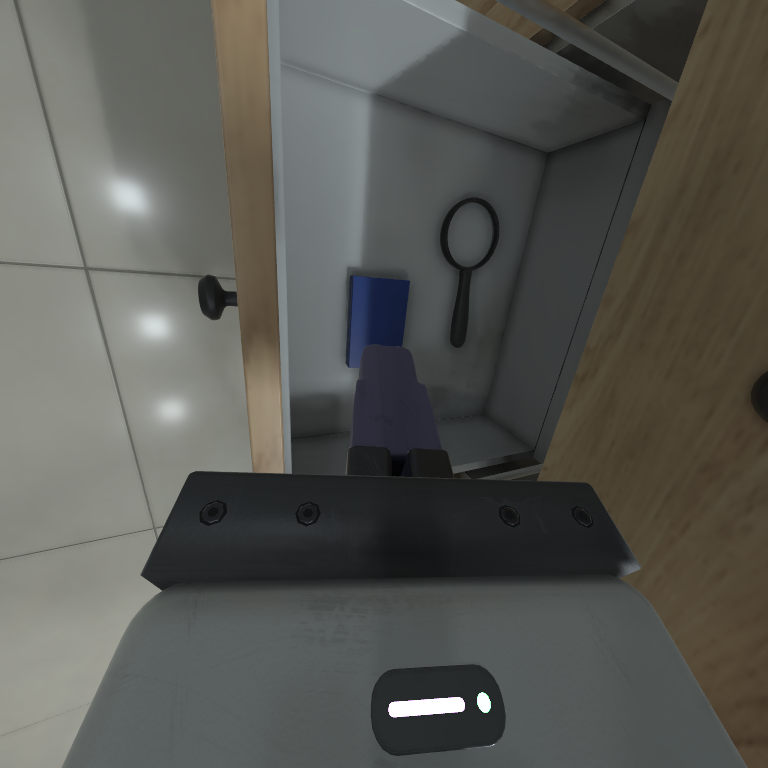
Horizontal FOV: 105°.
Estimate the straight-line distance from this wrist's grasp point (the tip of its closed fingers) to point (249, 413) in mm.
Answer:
78

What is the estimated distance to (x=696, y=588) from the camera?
183 millimetres

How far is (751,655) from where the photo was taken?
0.163 meters

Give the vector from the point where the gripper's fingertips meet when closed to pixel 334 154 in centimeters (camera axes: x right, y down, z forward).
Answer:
(-4.9, -22.9, 16.4)

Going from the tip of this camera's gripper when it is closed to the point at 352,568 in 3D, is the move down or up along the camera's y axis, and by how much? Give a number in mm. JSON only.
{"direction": "down", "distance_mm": 35}

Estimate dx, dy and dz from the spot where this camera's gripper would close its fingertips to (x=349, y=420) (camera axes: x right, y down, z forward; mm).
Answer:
(-48, 54, 290)

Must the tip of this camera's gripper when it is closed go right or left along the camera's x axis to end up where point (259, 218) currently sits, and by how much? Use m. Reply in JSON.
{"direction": "left", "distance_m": 0.053}

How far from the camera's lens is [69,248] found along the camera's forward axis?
19.21 inches

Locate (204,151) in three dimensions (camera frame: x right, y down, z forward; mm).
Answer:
(-309, -401, 505)

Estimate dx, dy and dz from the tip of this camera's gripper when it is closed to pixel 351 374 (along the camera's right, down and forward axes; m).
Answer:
(-0.043, -0.011, 0.263)

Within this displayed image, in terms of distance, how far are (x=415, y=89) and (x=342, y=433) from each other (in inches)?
15.28

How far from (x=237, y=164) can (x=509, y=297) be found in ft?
1.363

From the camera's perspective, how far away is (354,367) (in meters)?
0.373

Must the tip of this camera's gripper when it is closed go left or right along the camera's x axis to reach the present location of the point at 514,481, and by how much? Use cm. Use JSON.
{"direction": "right", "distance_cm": 3.3}

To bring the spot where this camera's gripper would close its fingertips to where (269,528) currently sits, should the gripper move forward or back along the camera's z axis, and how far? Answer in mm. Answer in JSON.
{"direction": "back", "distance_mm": 76}

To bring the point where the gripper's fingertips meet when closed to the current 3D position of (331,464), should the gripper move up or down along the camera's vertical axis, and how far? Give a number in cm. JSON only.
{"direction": "down", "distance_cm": 10.0}

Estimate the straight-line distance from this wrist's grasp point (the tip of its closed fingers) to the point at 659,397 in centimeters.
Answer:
19.4

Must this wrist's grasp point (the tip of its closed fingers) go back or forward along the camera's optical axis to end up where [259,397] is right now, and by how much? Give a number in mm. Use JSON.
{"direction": "forward", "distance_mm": 25}

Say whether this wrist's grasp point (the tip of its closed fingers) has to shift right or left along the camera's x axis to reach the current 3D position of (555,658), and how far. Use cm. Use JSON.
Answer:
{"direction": "right", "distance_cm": 2.9}

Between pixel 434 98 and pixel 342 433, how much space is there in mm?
391
